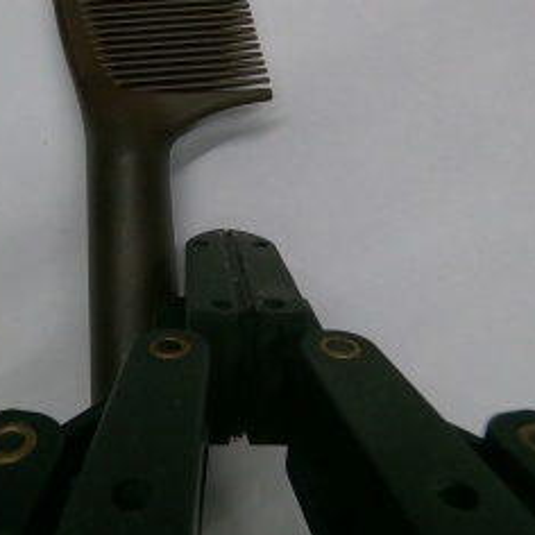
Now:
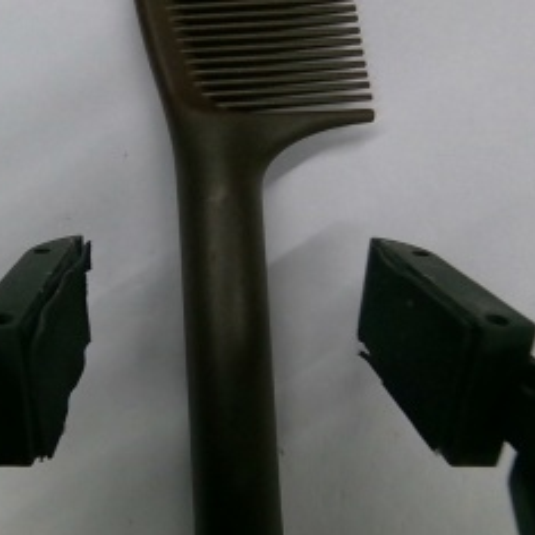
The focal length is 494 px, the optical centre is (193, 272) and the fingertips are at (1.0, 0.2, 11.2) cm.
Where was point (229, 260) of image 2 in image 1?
[134, 216]
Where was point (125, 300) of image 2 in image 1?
[36, 279]
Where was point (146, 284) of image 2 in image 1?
[56, 262]
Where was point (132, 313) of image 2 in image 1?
[42, 291]
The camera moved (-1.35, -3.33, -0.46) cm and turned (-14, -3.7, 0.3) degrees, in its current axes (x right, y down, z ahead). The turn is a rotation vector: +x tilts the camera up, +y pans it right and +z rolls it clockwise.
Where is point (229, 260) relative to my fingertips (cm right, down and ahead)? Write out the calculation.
Same point in image 1: (134, 216)
Lens distortion: small
With the camera's turn undone = (134, 216) rotated by (14, 3.7, -0.3) degrees = (163, 89)
Parallax in y = 89 - 260 = -171 px
Pixels from centre = 89 - 272 = -183 px
Depth = (focal length · move down - pixels from centre · move ahead) / parallax = (494 · (-3.33) - (-183) · (-0.46)) / (-171) = (-1645.02 - 84.18) / (-171) = -1729.2 / (-171) = 10.1 cm
Right of the camera = (x - centre x) · depth / focal length = (229 - 193) · 10.1 / 494 = 0.7 cm
Down from the camera = (y - centre y) · depth / focal length = (260 - 272) · 10.1 / 494 = -0.2 cm
From the fingertips = (right, down, depth) - fingertips = (0.7, -0.2, 10.1) - (1.0, 0.2, 11.2) = (-0.3, -0.4, -1.1) cm
Between the fingers? yes
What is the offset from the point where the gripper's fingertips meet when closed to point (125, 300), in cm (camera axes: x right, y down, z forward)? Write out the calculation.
Same point in image 1: (36, 279)
Lens distortion: small
With the camera's turn undone = (36, 279) rotated by (14, 3.7, -0.3) degrees = (67, 158)
Parallax in y = 158 - 300 = -142 px
Pixels from centre = 158 - 272 = -114 px
Depth = (focal length · move down - pixels from centre · move ahead) / parallax = (494 · (-3.33) - (-114) · (-0.46)) / (-142) = (-1645.02 - 52.44) / (-142) = -1697.46 / (-142) = 12.0 cm
Right of the camera = (x - centre x) · depth / focal length = (125 - 193) · 12.0 / 494 = -1.7 cm
Down from the camera = (y - centre y) · depth / focal length = (300 - 272) · 12.0 / 494 = 0.7 cm
From the fingertips = (right, down, depth) - fingertips = (-1.7, 0.7, 12.0) - (1.0, 0.2, 11.2) = (-2.7, 0.5, 0.8) cm
Between the fingers? maybe
